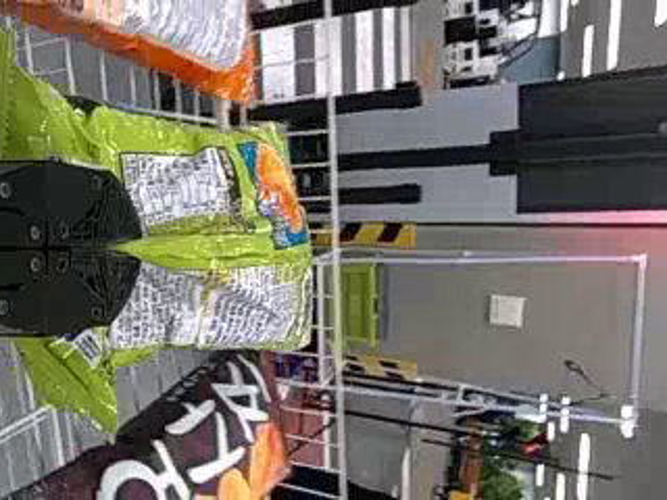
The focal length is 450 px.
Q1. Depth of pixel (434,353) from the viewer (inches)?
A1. 80.7

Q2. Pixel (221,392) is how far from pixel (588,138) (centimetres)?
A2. 111.4

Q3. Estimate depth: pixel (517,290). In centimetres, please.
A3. 190.0

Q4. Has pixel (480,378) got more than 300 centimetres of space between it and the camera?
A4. no

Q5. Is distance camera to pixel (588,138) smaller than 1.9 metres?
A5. yes

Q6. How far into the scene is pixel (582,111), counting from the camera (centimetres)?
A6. 114.3

